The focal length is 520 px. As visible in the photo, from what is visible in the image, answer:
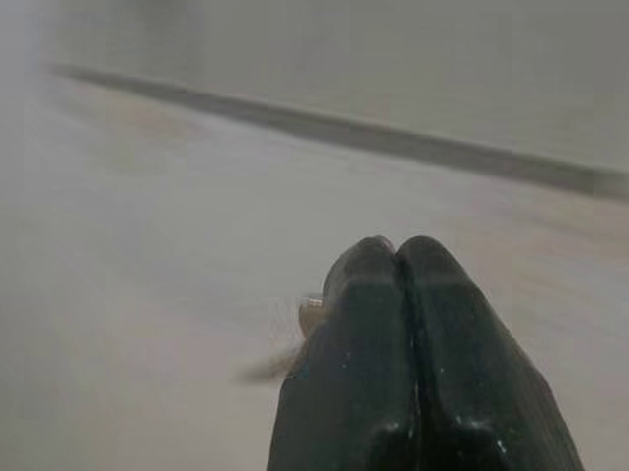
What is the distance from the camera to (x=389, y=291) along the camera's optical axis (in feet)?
0.240

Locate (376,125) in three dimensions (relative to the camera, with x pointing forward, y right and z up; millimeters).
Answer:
(249, 31, 54)

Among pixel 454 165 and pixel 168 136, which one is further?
pixel 168 136

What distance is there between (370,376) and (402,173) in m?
0.200

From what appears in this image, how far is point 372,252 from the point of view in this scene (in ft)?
0.284

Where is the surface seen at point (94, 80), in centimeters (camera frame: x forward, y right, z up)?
(35.6, -14.8, 10.5)

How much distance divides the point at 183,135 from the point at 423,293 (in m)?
0.284

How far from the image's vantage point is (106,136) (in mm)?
372

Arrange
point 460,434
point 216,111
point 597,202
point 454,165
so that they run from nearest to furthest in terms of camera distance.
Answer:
point 460,434 < point 597,202 < point 454,165 < point 216,111

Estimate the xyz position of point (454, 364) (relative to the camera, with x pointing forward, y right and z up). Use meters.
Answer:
(0.061, 0.017, -0.016)

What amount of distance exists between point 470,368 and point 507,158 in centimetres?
17.8

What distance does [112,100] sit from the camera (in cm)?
35.4

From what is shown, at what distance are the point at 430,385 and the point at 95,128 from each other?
36.9 centimetres

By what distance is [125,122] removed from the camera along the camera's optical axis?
35.5cm

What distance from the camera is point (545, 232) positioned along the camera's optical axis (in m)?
0.222

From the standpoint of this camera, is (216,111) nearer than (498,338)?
No

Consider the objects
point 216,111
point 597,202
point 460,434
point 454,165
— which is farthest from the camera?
point 216,111

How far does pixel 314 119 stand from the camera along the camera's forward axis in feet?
0.882

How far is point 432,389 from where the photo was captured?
0.198 ft

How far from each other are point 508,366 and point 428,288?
16 mm

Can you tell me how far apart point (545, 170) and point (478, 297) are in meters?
0.163

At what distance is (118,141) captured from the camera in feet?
1.202
